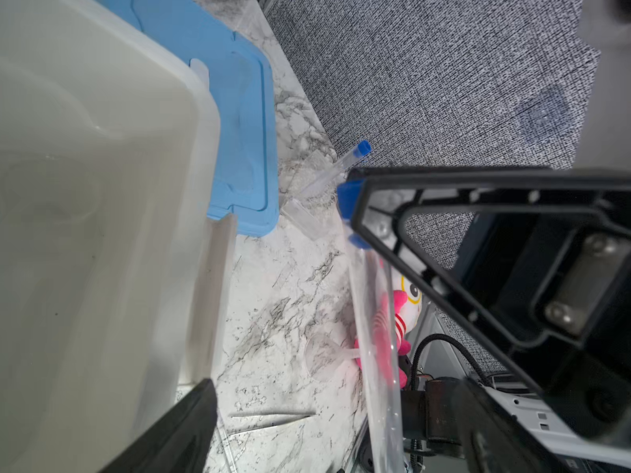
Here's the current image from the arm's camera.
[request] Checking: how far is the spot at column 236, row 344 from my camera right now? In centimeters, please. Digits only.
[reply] 30.3
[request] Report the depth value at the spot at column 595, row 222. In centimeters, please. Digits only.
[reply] 6.7
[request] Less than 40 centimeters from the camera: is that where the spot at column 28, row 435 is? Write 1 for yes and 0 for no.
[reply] 1
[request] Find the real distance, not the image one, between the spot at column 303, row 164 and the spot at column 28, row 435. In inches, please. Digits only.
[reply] 16.5
